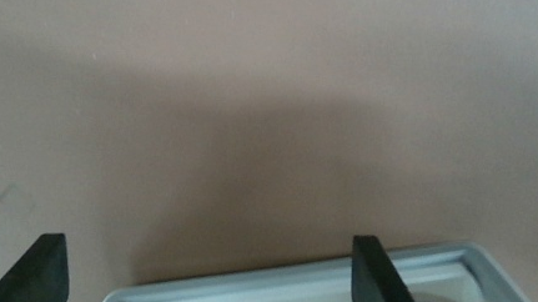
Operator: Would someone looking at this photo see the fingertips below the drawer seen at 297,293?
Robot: no
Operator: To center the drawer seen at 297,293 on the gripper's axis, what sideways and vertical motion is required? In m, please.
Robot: right: 0.053 meters, down: 0.113 meters
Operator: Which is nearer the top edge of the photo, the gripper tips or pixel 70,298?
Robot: the gripper tips
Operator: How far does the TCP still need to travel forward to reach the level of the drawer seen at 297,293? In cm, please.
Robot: 18.4 centimeters
